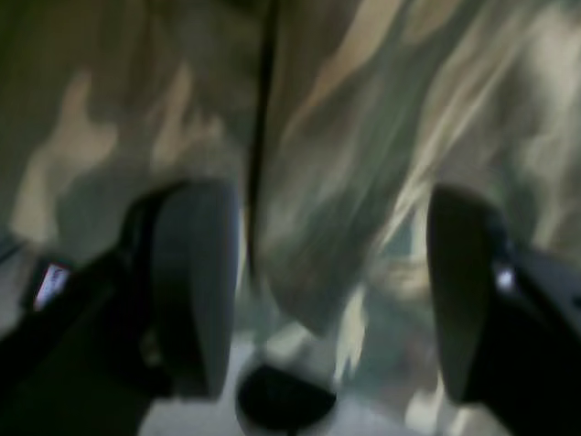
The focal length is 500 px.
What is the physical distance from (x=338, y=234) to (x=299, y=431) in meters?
0.958

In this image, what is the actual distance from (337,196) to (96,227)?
0.282 feet

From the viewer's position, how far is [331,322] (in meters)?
0.201

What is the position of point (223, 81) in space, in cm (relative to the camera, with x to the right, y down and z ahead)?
(-2.1, -4.4, 17.0)

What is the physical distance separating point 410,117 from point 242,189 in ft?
0.207

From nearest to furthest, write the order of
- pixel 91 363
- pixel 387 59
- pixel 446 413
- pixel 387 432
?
pixel 91 363
pixel 387 59
pixel 446 413
pixel 387 432

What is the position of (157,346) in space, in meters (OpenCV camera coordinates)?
(-0.023, 0.023, 0.088)

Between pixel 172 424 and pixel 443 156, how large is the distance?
1.003 metres

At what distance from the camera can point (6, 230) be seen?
0.597 ft

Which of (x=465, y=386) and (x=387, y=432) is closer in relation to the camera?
(x=465, y=386)

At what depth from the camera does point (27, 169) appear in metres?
0.176

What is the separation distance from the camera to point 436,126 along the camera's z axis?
160 millimetres

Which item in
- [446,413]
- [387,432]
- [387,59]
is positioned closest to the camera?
[387,59]

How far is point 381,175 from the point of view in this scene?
16.9cm

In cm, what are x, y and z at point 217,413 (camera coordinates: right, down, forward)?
(-14.9, 40.3, 101.5)

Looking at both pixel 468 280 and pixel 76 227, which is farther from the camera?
pixel 76 227

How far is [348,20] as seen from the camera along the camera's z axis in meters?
0.146

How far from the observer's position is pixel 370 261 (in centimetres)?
18.8

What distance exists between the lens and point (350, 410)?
3.368ft

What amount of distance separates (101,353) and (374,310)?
0.139m

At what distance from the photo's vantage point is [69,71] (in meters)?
0.167

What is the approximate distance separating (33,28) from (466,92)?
0.133 metres

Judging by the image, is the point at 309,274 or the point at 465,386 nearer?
the point at 465,386
